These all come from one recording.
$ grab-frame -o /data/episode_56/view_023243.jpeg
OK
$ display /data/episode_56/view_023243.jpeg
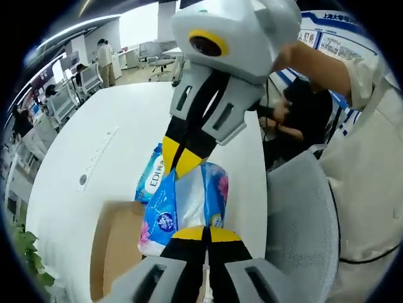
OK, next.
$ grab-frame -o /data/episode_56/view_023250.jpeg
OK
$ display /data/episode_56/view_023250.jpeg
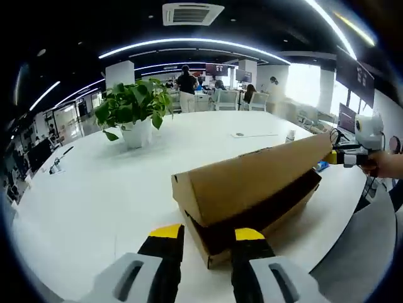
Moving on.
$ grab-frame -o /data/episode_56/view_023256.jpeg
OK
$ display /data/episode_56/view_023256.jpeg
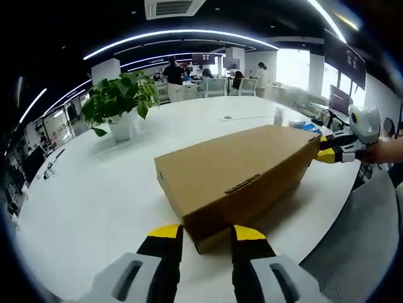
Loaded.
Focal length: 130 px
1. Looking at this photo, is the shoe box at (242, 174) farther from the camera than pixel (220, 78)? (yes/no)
No.
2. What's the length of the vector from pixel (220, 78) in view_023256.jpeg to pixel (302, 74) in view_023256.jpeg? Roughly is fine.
I'd say 129 in.
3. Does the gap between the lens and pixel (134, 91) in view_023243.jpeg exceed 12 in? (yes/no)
Yes.
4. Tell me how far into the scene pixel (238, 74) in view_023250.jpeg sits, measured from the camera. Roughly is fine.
117 in from the camera.
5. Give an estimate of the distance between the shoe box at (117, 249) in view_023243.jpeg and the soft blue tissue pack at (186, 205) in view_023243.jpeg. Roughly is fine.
About 9 in apart.
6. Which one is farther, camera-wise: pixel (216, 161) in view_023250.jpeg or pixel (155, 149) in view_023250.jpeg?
I'd go with pixel (155, 149) in view_023250.jpeg.
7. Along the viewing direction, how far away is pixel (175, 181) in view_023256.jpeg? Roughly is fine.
Its depth is about 5 in.
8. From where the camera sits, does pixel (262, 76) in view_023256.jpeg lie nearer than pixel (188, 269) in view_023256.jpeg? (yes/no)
No.
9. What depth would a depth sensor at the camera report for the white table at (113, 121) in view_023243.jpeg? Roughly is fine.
18 in, roughly.
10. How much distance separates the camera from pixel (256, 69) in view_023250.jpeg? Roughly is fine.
Somewhere near 198 in.
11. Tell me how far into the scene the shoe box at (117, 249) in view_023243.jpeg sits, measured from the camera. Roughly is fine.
Its depth is about 8 in.
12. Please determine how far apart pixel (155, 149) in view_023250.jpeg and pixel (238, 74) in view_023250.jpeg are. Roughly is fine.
The distance is about 141 in.
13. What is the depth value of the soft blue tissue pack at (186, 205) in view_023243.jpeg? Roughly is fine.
Roughly 5 in from the viewpoint.
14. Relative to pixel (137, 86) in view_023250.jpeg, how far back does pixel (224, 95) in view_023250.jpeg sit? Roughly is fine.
My estimate is 84 in.
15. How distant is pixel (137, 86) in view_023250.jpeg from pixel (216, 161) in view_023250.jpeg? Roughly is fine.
Approximately 15 in.
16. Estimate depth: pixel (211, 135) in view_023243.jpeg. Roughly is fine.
Roughly 4 in from the viewpoint.
